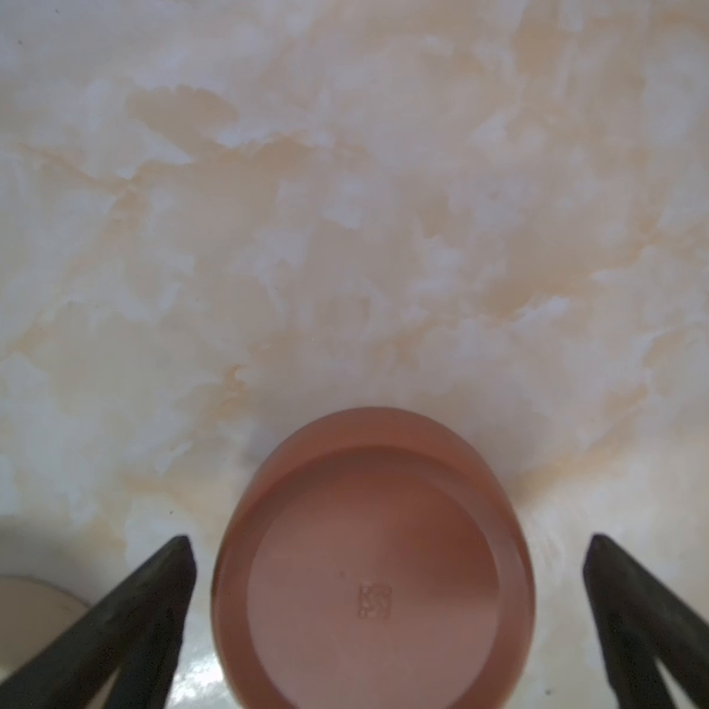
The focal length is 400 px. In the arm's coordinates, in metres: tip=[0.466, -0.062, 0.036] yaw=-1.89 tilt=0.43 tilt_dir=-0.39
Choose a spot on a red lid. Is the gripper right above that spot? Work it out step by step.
Red lid: at (375, 590)
Going straight down, the gripper lands at: (390, 560)
Error right in the picture ≈ -0.004 m
Error up in the picture ≈ -0.008 m
Picture right, in the arm's axes = (cos(yaw), sin(yaw)) = (cos(-1.89), sin(-1.89)) = (-0.314, -0.949)
Picture up, in the arm's axes = (-sin(yaw), cos(yaw)) = (0.949, -0.314)
Move = error right × picture right + error up × picture up = -0.004 × (-0.314, -0.949) + (-0.008) × (0.949, -0.314) = (-0.006, 0.006) m
New position = tip + move = (0.466, -0.062) + (-0.006, 0.006) = (0.460, -0.056) m
Length of the move = √((-0.006)² + 0.006²) = 0.008 m
Lined up (within 0.02 m)? 0.008 < 0.02, so yes
